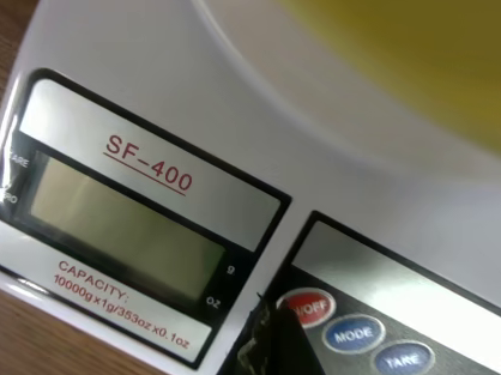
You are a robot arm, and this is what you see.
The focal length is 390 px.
[request] What's your best estimate of how long the display at pixel (162, 254) is?
[reply] about 0.05 m
[request] Tell me the distance from the viewpoint to the scale at pixel (169, 199).
[reply] about 0.10 m
